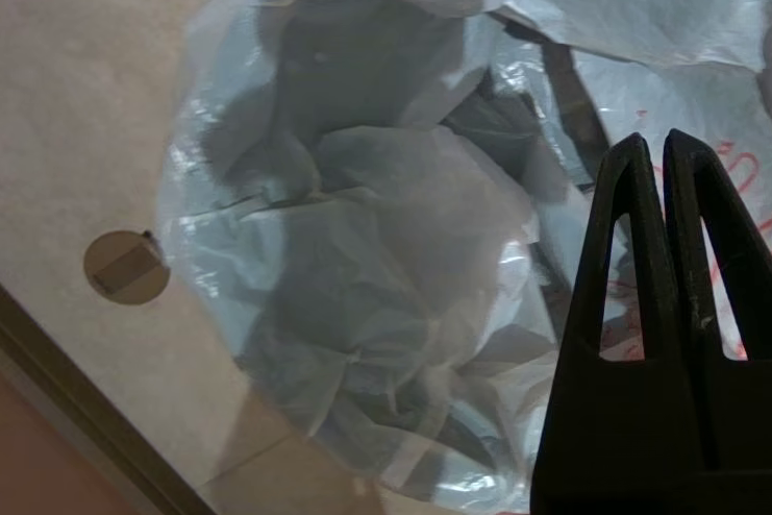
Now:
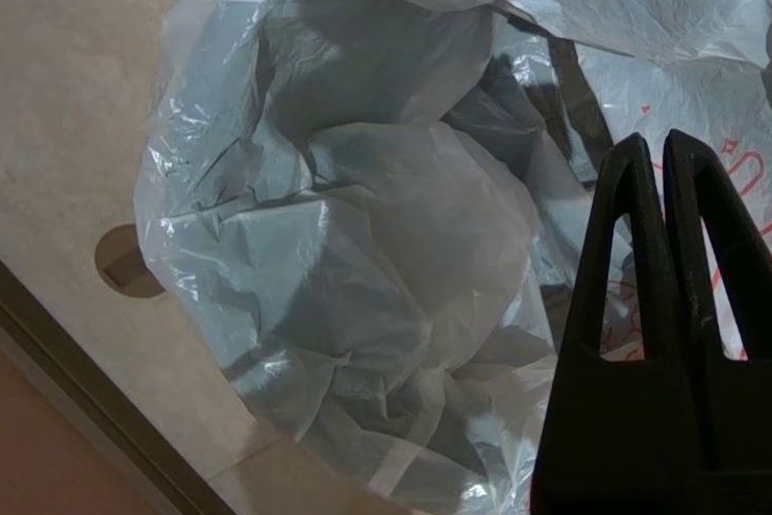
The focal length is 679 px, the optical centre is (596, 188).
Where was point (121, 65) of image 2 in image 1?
[113, 70]
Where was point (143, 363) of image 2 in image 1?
[131, 370]
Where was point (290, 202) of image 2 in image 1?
[301, 203]
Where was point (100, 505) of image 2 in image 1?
[89, 513]
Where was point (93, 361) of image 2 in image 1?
[79, 369]
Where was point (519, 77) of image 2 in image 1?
[513, 83]
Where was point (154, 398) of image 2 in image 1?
[142, 406]
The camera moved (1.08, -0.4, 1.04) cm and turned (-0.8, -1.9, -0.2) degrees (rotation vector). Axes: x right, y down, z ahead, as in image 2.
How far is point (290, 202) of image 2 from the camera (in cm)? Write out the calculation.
Same point in image 1: (301, 203)
Lens distortion: small
With the camera's turn undone = (301, 203) rotated by (0.8, 1.9, 0.2) degrees = (327, 192)
Parallax in x = 327 - 290 = 37 px
Pixels from centre = 327 - 596 = -269 px
Depth = (focal length * move right - pixels from centre * move ahead) / parallax = (679 * 1.08 - (-269) * 1.04) / 37 = (733.32 - (-279.76)) / 37 = 1013.08 / 37 = 27.4 cm
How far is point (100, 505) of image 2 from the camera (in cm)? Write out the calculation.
Same point in image 1: (89, 513)
Lens distortion: small
With the camera's turn undone = (89, 513) rotated by (0.8, 1.9, 0.2) degrees = (125, 492)
Parallax in x = 125 - 100 = 25 px
Pixels from centre = 125 - 596 = -471 px
Depth = (focal length * move right - pixels from centre * move ahead) / parallax = (679 * 1.08 - (-471) * 1.04) / 25 = (733.32 - (-489.84)) / 25 = 1223.16 / 25 = 48.9 cm
